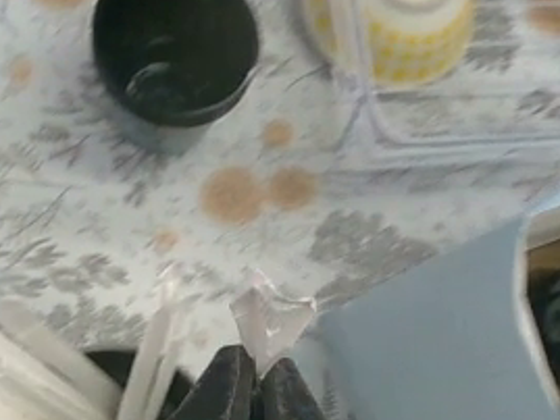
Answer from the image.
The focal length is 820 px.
Along the camera's viewing axis, the spot at 23,67 is 0.528 m out.
From the look of it, the spot at 329,75 is 0.574 m from the camera.
Between the spot at 180,204 and the spot at 486,292, the one more in the foreground is the spot at 486,292.
The distance from the camera to the spot at 313,123 is 0.562 m.
In this image, the depth of the spot at 267,40 is roughly 0.570 m.
The camera depth at the spot at 321,404 is 0.516 m.
From the spot at 329,75 to the spot at 23,67 it is 0.204 m.
